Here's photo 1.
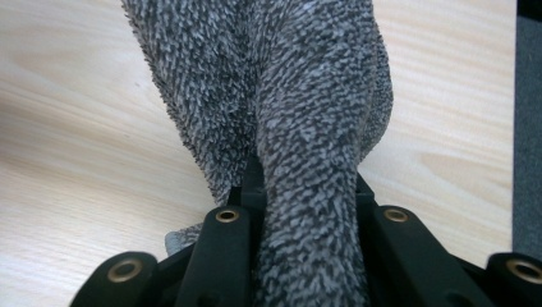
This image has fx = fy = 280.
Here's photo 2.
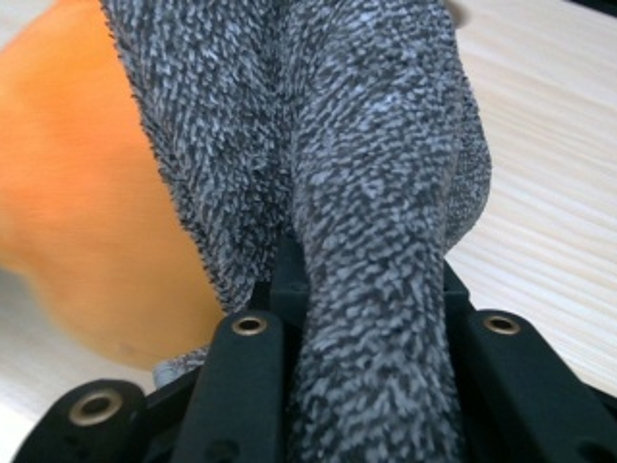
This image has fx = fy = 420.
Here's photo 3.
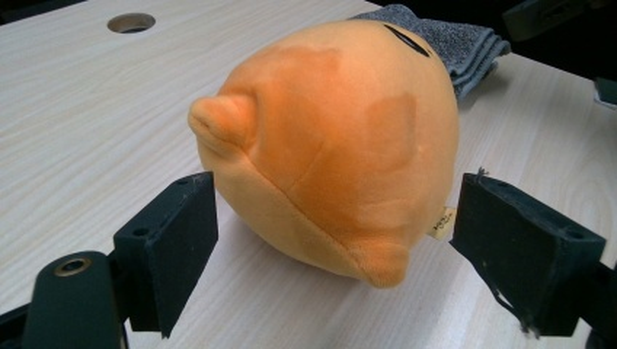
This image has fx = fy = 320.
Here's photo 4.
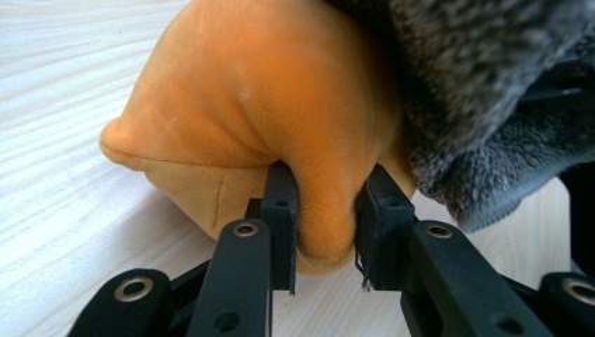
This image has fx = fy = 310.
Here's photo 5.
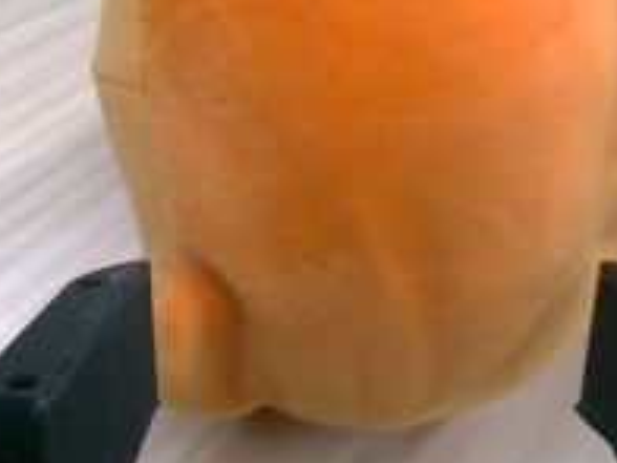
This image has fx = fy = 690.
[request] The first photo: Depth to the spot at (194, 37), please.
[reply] Approximately 8.9 centimeters
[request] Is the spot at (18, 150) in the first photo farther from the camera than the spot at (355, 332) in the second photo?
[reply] Yes
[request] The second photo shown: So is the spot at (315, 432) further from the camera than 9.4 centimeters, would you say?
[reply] No
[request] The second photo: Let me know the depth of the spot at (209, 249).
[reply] Approximately 9.8 centimeters
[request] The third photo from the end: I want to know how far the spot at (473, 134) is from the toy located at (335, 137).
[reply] Approximately 22.3 centimeters
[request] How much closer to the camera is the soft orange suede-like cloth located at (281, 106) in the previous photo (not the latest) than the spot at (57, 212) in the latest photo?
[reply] 10.4 centimeters
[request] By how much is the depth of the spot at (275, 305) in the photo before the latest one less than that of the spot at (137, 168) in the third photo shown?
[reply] 6.7 centimeters
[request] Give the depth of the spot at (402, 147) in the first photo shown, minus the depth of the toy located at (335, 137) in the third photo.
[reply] 7.3 centimeters
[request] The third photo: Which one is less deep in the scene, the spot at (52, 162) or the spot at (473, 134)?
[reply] The spot at (52, 162)
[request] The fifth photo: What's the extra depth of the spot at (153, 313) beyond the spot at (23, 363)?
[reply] Approximately 2.8 centimeters
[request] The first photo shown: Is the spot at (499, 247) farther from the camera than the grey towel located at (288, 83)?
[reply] Yes
